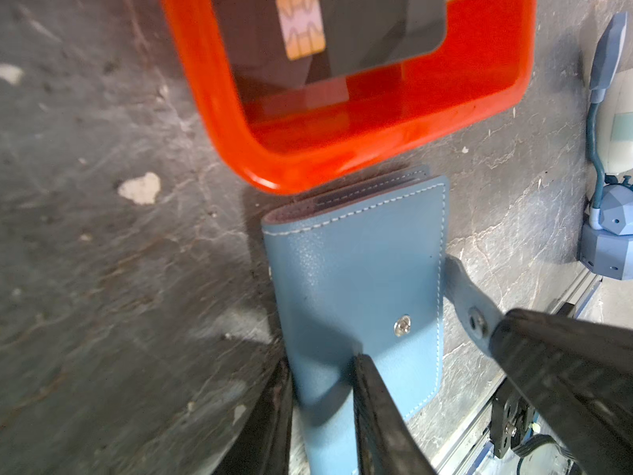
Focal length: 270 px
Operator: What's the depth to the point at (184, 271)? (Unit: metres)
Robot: 0.073 m
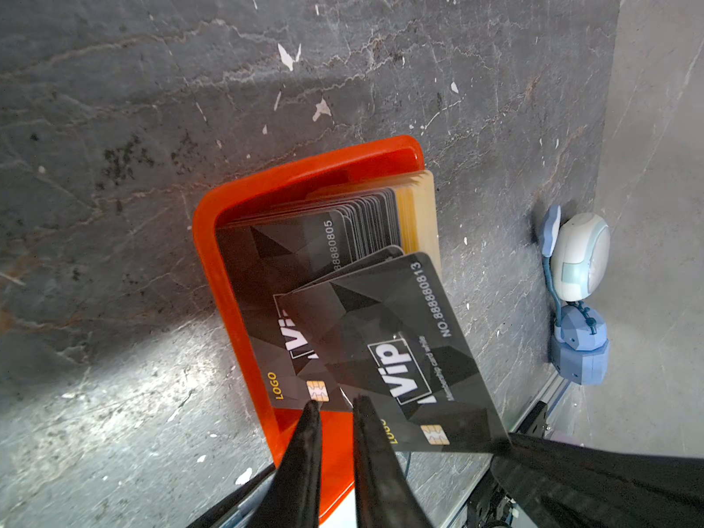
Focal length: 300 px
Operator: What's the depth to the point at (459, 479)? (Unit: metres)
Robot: 0.314 m
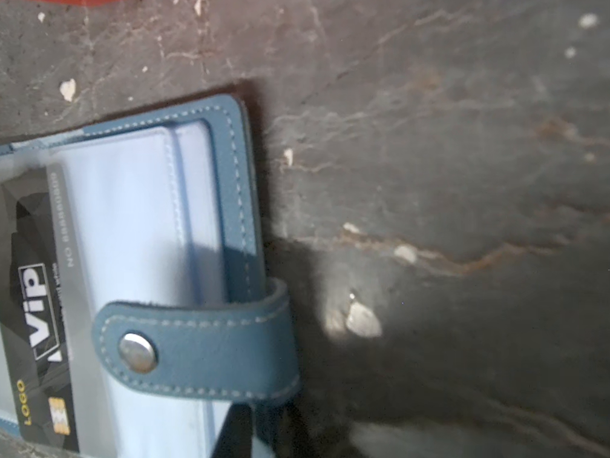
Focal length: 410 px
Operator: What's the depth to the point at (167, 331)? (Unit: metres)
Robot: 0.086 m
